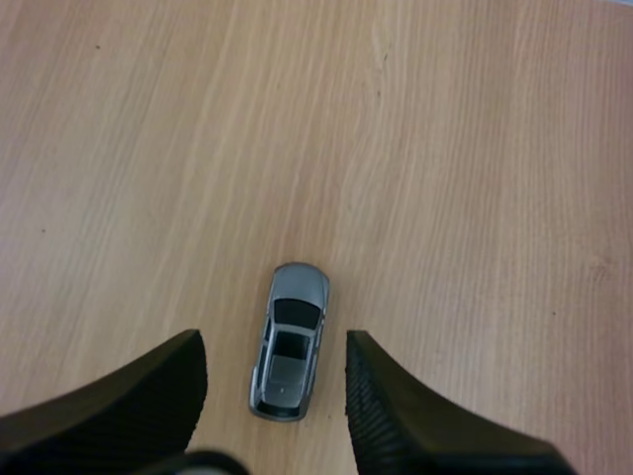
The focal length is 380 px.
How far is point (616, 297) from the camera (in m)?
0.195
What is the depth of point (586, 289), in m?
0.195
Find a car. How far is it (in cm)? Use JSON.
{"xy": [282, 378], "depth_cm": 15.4}
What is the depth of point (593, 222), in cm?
20.2
